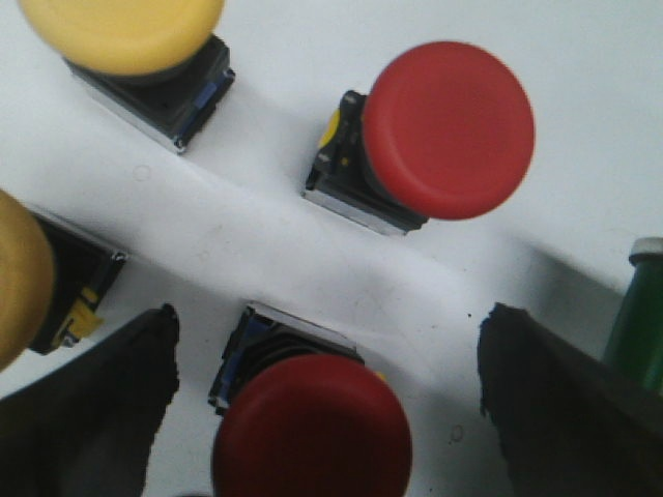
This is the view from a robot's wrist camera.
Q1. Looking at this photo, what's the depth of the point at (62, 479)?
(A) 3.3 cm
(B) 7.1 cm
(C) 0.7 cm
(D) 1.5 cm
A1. B

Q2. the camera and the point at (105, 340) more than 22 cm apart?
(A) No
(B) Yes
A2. A

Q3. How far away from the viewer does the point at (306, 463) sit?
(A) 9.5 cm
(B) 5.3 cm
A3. A

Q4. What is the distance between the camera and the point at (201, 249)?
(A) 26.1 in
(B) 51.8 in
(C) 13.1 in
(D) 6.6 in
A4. D

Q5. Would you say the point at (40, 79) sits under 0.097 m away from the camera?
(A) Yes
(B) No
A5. B

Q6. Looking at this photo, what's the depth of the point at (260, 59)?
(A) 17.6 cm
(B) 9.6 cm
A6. A

